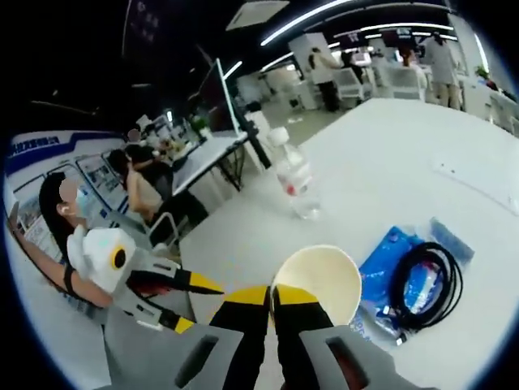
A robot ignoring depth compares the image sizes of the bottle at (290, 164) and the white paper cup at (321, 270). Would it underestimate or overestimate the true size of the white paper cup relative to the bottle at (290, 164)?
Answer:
overestimate
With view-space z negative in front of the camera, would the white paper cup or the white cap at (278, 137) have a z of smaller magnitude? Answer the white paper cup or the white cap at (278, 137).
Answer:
the white paper cup
